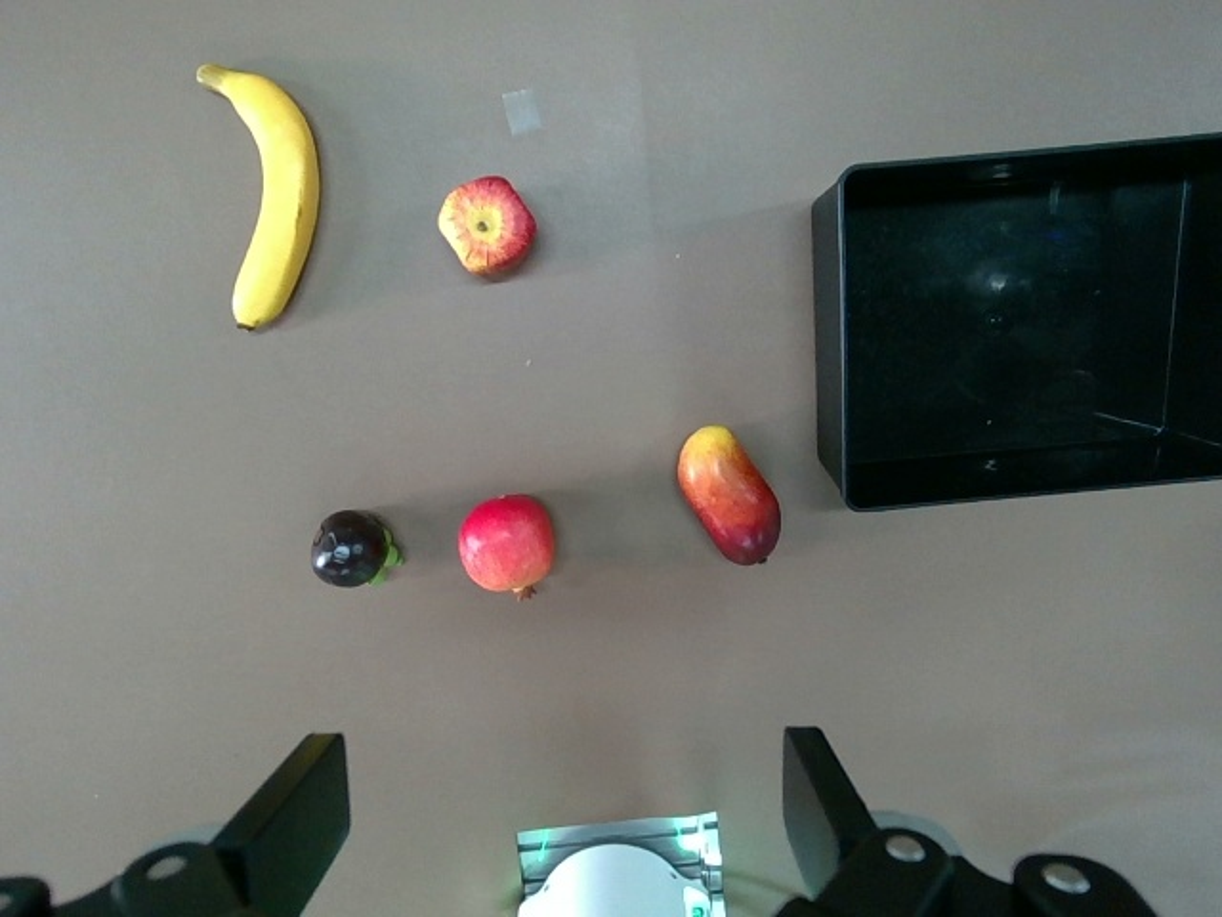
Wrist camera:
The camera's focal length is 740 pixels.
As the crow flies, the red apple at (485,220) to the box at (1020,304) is 17.0 inches.
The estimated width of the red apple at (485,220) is 2.3 inches.
